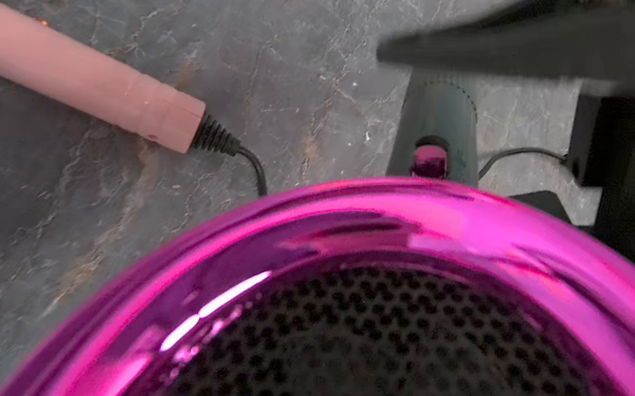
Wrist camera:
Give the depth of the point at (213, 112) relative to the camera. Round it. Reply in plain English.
The point at (213, 112) sits 0.32 meters from the camera.
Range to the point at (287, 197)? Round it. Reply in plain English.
Looking through the camera, the point at (287, 197) is about 0.07 meters away.
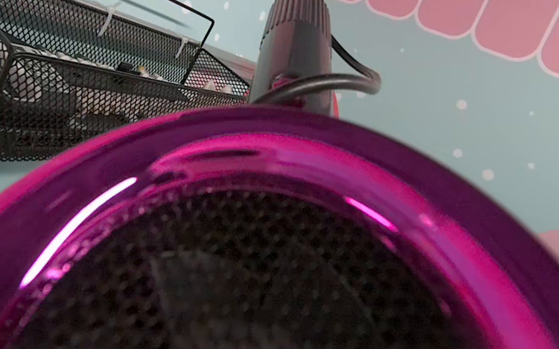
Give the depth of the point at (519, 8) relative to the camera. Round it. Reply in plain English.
The point at (519, 8) sits 0.71 meters from the camera.
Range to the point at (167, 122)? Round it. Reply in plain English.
Looking through the camera, the point at (167, 122) is about 0.07 meters away.
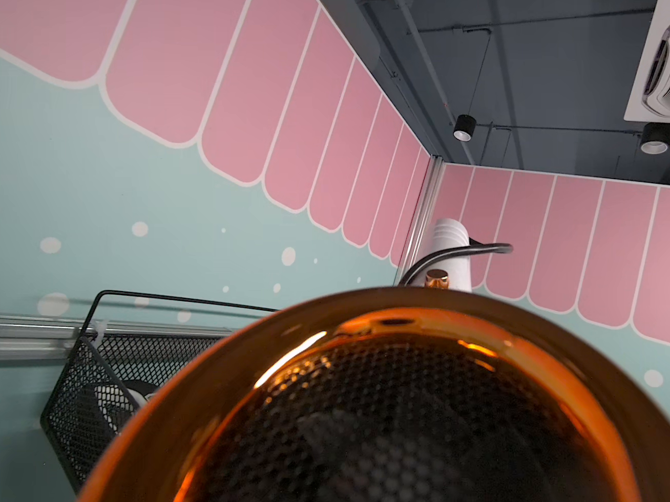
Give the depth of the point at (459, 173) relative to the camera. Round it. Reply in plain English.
The point at (459, 173) sits 0.92 meters from the camera.
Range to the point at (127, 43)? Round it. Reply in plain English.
Looking through the camera, the point at (127, 43) is about 0.40 meters away.
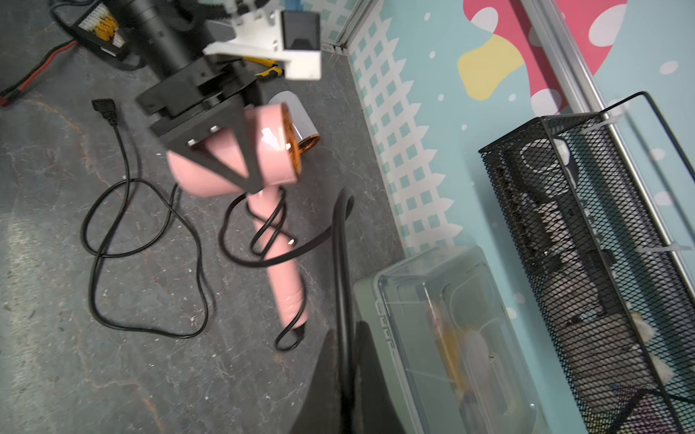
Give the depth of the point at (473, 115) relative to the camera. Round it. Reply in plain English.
The point at (473, 115) sits 0.51 meters from the camera.
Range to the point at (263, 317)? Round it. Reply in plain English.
Looking through the camera, the point at (263, 317) is about 0.44 meters away.
